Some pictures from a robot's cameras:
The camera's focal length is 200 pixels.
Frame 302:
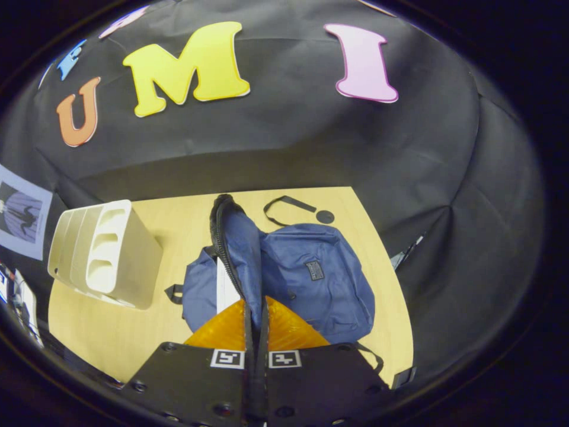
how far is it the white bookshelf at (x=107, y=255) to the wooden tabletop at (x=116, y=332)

About 26.2 cm

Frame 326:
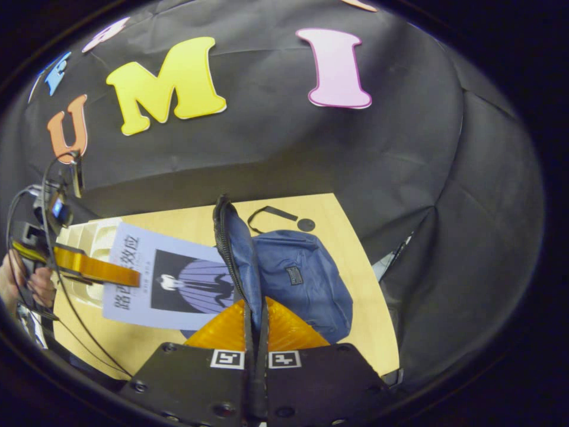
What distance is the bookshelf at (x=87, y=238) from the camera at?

About 33.6 cm

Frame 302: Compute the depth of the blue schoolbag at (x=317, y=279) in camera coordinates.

About 39.2 cm

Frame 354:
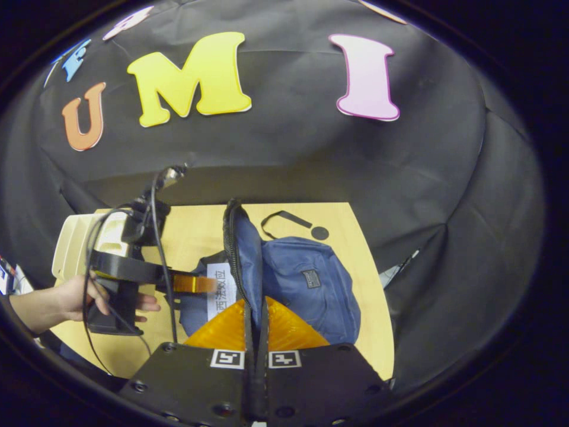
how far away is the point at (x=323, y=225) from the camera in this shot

About 63.7 cm

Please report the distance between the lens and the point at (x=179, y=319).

About 33.8 cm

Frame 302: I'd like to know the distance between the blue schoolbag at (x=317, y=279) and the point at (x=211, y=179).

About 48.1 cm

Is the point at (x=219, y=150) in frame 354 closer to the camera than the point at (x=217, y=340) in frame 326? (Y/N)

N

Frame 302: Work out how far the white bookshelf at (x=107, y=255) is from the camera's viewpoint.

About 26.0 cm

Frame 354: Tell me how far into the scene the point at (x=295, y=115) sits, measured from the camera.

About 45.3 cm

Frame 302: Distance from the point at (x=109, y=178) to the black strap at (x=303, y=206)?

About 74.9 cm

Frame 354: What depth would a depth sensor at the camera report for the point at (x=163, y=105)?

About 40.2 cm

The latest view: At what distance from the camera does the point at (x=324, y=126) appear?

About 47.1 cm

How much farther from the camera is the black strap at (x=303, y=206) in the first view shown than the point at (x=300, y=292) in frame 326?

23.4 cm

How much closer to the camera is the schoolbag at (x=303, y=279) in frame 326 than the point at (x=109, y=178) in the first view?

9.4 cm

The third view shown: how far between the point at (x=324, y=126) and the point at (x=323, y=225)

About 34.8 cm

